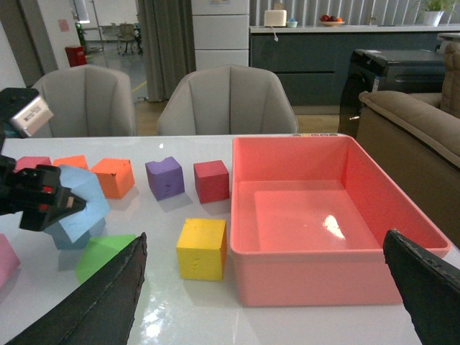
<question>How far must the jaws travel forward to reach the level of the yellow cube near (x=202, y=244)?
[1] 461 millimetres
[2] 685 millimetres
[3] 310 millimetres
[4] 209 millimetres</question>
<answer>[4] 209 millimetres</answer>
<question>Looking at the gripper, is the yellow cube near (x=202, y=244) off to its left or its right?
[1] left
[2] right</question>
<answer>[1] left</answer>
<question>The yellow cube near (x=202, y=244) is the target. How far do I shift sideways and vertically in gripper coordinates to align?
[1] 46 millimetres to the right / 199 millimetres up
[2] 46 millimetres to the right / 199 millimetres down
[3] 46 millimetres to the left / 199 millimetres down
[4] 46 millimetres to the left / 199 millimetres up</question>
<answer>[3] 46 millimetres to the left / 199 millimetres down</answer>
